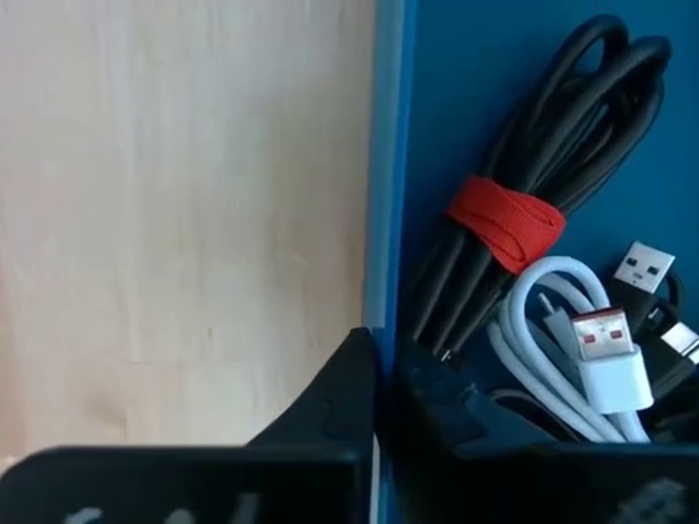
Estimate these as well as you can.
Query: How far from the spot at (305, 200) is the white-grey coil at pixel (568, 354)? Report lengths in meters.
Result: 0.08 meters
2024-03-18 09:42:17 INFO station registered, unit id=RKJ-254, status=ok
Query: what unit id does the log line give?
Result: RKJ-254
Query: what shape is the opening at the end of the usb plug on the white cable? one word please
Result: rectangular
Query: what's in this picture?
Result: a black gripper is over the edge of a blue container with some black and white cables in it, next to a light wooden surface.
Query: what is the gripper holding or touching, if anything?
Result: looks like the blue container's edge
Query: The spot at (303, 431) vs the spot at (25, 131): is the first one farther from the camera?
Result: no
Query: Report the depth value at the white-grey coil at pixel (568, 354). Report lengths in meters.
Result: 0.13 meters
